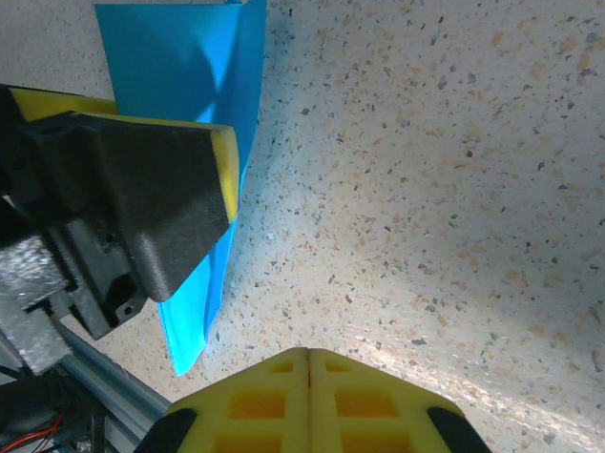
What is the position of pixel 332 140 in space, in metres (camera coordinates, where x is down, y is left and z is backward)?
(-0.038, -0.013, -0.164)

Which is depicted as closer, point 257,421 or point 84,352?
point 257,421

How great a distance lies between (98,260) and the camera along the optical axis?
0.355ft

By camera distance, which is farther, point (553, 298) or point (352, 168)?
point (352, 168)

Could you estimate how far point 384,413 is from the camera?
2.81 inches

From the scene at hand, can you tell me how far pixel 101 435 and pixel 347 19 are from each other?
1.263 ft

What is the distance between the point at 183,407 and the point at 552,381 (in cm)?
11.3

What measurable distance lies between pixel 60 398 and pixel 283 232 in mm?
341

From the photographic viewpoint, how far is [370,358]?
157 millimetres

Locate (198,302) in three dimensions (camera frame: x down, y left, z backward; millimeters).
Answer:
(41, 56, -202)

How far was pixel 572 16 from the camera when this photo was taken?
10.9 centimetres

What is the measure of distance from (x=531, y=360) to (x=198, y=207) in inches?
4.69

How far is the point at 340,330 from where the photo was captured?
16.6 centimetres

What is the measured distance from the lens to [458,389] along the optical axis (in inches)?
5.29

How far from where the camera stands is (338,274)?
16.5 cm

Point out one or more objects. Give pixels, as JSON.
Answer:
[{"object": "paper plane", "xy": [202, 83]}]

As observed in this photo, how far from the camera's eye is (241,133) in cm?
18.1

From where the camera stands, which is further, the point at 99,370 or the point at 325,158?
the point at 99,370
